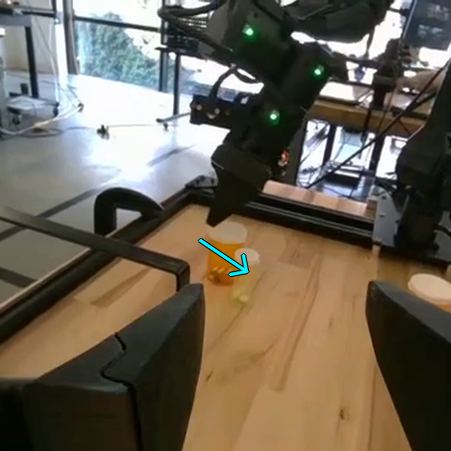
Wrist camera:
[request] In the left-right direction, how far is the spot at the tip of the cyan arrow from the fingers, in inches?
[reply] 0.5 left
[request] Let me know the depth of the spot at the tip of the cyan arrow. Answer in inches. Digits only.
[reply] 17.4
